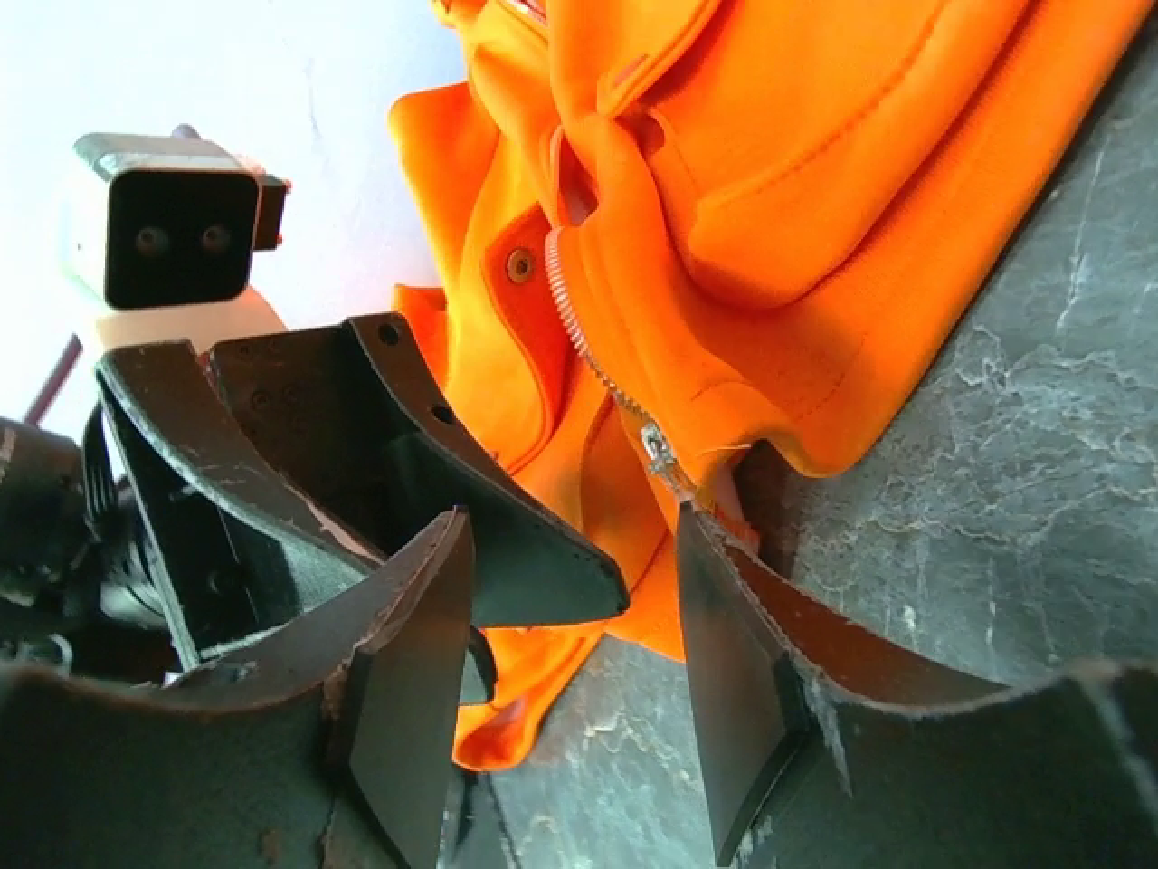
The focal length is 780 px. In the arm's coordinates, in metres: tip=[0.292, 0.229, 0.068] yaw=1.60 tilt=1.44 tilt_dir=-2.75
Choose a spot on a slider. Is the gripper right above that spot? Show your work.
Slider: pixel (657, 444)
Where the gripper would land: (855, 543)
Error right in the picture ≈ -0.013 m
Error up in the picture ≈ 0.022 m
Picture right, in the arm's axes = (cos(yaw), sin(yaw)) = (cos(1.60), sin(1.60)) = (-0.029, 1.000)
Picture up, in the arm's axes = (-sin(yaw), cos(yaw)) = (-1.000, -0.029)
Move = error right × picture right + error up × picture up = -0.013 × (-0.029, 1.000) + 0.022 × (-1.000, -0.029) = (-0.022, -0.014) m
Goal = tip + move = (0.292, 0.229) + (-0.022, -0.014) = (0.270, 0.215) m
Distance to move = √((-0.022)² + (-0.014)²) = 0.026 m
Lined up (within 0.02 m)? 0.026 ≥ 0.02, so no
